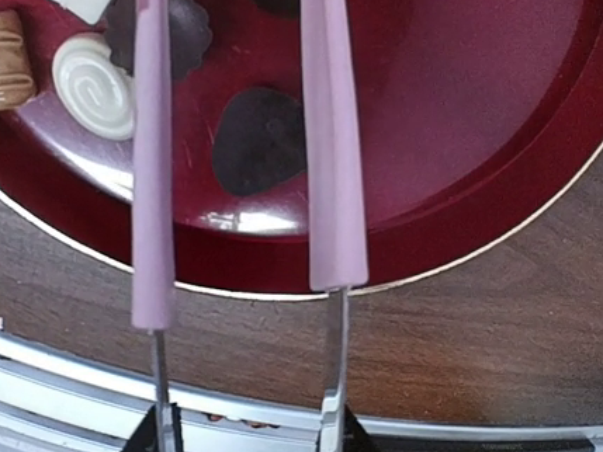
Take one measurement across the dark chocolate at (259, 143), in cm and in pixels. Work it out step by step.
True size ≈ 3.2 cm
Opposite edges: (259, 87), (259, 193)
Size in pixels = 193 - 87 = 106 px
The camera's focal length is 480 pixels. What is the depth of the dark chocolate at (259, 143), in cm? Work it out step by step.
Distance = focal length * true size / size in pixels = 480 * 3.2 / 106 = 14.5 cm
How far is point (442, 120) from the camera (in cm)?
16.3
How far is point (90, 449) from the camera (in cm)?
19.6
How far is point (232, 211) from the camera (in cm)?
16.5
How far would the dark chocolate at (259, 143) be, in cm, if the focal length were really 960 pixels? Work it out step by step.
Distance = focal length * true size / size in pixels = 960 * 3.2 / 106 = 29.0 cm
